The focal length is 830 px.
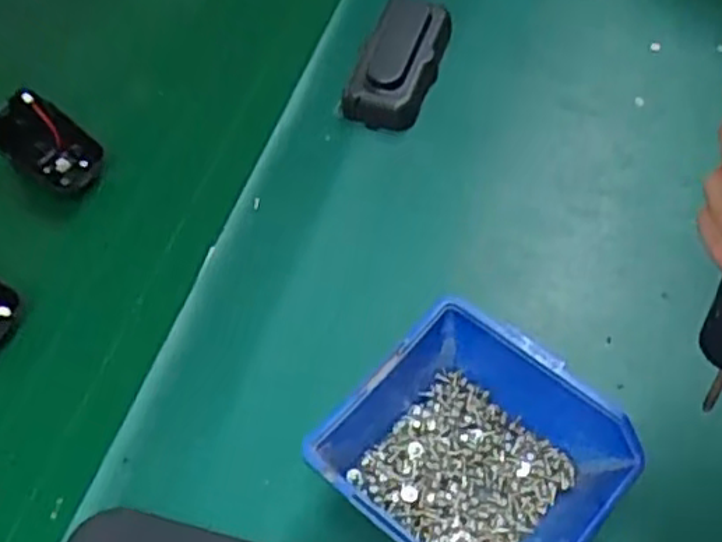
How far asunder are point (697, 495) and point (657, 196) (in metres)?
0.19

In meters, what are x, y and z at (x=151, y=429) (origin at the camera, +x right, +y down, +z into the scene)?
(-0.111, 0.084, 0.439)

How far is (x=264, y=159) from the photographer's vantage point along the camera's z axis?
51.5 centimetres

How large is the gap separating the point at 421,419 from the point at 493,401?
3.9cm

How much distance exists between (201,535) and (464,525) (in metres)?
0.13

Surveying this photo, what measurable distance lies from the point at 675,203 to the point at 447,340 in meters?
0.19

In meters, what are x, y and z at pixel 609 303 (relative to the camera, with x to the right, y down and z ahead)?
(0.141, 0.019, 0.467)

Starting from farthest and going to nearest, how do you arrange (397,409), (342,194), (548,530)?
(342,194) → (397,409) → (548,530)

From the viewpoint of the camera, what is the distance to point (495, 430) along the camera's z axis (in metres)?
0.42

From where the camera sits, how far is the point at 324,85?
1.779ft

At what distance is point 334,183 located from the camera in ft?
1.76

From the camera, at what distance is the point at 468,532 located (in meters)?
0.39

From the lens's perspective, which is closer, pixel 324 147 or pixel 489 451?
pixel 489 451

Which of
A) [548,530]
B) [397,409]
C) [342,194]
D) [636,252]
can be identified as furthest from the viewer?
[342,194]

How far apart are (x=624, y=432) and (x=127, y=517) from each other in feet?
0.80

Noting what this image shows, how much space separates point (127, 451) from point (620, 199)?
32.3cm

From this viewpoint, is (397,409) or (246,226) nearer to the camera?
(397,409)

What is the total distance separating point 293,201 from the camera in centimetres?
52.3

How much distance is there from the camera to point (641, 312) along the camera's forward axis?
1.519 ft

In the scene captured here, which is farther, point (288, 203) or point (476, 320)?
point (288, 203)

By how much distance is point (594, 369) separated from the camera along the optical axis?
450 mm

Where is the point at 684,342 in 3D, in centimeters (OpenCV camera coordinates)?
(17.8, 3.9, 44.8)

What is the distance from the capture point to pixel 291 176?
1.716 ft
